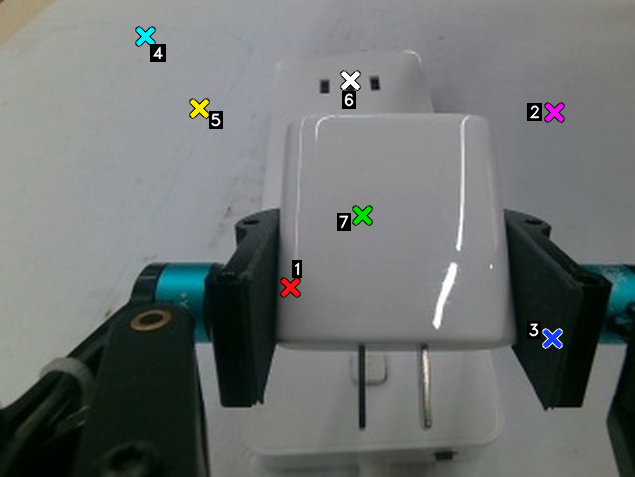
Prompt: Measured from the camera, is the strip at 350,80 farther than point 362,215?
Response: Yes

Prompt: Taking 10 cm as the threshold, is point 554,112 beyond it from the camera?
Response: Yes

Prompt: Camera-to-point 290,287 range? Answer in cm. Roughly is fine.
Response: 9 cm

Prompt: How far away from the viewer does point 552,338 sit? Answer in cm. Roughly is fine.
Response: 7 cm

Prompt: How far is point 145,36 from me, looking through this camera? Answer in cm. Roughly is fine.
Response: 34 cm

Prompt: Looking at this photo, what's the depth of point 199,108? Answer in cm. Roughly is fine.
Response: 29 cm

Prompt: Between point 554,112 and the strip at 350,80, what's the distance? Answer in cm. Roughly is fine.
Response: 13 cm

